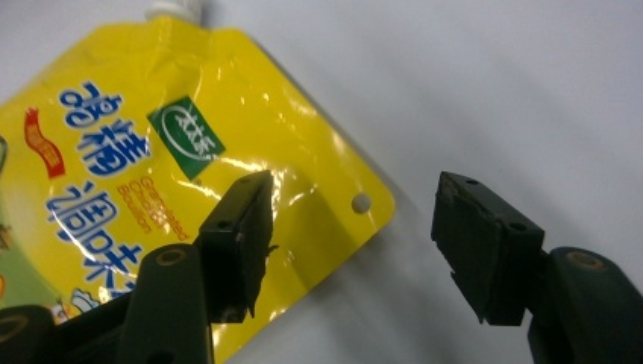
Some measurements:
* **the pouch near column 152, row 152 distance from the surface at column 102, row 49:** 0.06 m
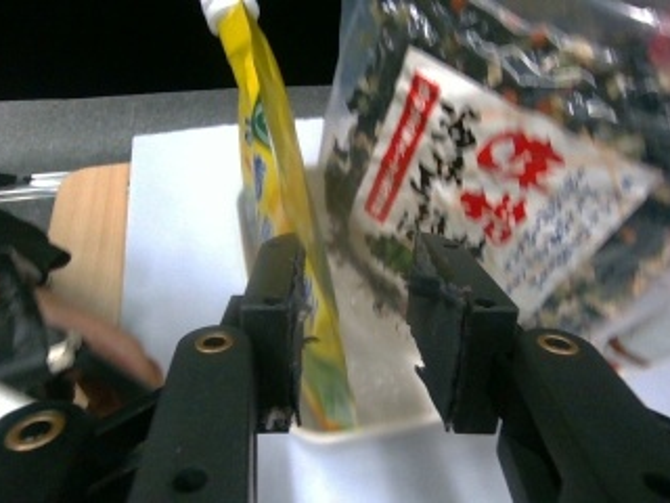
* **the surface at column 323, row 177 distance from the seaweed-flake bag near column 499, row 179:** 0.10 m
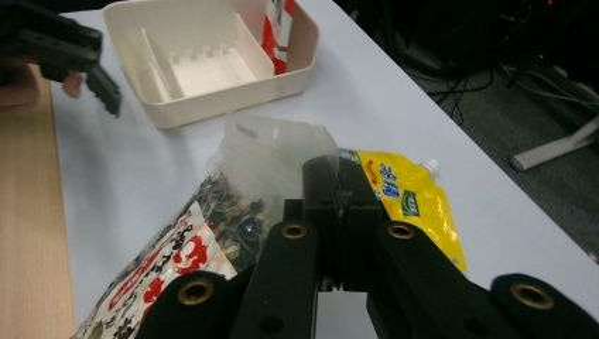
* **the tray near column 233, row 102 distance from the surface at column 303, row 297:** 0.36 m
